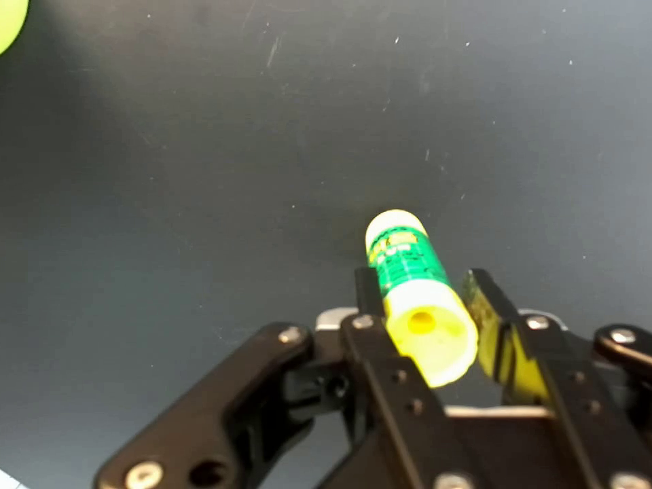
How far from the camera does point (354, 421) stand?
11.1 cm

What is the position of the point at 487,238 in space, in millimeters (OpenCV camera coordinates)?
(87, -3, 265)

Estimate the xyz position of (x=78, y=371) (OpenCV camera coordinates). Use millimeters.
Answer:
(-147, 75, 299)

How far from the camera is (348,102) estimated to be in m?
0.253

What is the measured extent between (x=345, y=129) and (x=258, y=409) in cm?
18.2

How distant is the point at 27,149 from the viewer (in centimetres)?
26.9

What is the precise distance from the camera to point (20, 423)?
310 millimetres

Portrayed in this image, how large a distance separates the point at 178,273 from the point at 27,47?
137mm

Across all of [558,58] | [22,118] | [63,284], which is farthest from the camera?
[63,284]

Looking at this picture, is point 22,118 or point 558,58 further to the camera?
point 22,118

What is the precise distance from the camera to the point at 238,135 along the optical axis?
0.853 feet

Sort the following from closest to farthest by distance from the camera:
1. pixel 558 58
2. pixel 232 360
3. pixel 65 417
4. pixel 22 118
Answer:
pixel 232 360
pixel 558 58
pixel 22 118
pixel 65 417

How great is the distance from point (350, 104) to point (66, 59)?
146mm

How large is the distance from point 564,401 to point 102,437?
29.8 cm

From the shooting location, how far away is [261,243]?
273 mm

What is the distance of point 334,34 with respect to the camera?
246 millimetres

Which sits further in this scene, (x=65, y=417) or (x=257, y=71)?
(x=65, y=417)

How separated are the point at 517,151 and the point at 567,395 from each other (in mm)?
187

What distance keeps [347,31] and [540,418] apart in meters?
0.206

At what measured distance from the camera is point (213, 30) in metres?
0.249

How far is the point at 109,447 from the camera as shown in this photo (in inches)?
12.22

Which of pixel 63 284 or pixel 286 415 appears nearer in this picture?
pixel 286 415

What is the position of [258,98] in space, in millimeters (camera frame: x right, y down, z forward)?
(-34, -74, 255)
